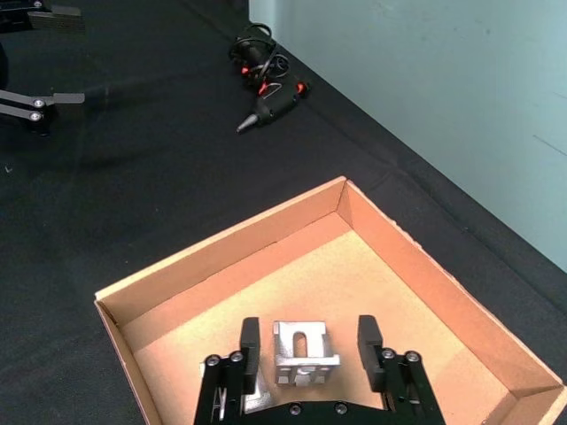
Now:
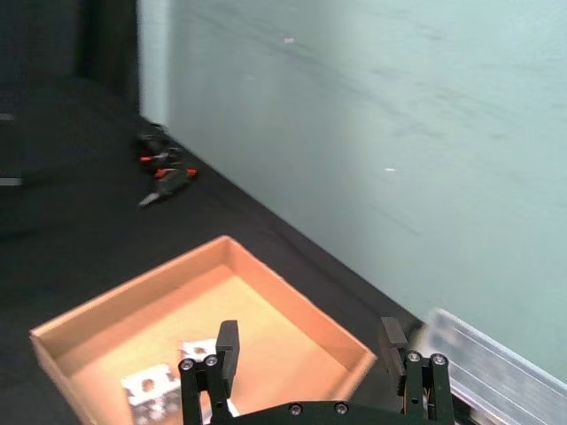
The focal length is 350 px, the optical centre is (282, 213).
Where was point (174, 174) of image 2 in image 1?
[280, 90]
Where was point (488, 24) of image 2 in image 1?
out of view
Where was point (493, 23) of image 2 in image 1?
out of view
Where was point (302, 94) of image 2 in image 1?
out of view
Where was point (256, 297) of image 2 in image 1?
[378, 263]
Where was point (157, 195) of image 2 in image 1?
[256, 117]
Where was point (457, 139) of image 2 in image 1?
out of view
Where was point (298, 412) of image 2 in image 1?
on the gripper
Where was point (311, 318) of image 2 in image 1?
[461, 309]
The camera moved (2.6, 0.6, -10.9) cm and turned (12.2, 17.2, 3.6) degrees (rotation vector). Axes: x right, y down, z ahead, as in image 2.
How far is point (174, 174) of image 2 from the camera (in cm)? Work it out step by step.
In image 1: (280, 90)
Lens distortion: small
Corrected for the turn = (280, 90) rotated by (-12.2, -17.2, -3.6) degrees = (168, 169)
Shift in x = 168 − 174 = -6 px, too small to triangulate
Depth ≈ 49.8 cm
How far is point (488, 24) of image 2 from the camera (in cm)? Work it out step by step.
In image 1: out of view, so can't triangulate
Depth ≈ 51.1 cm
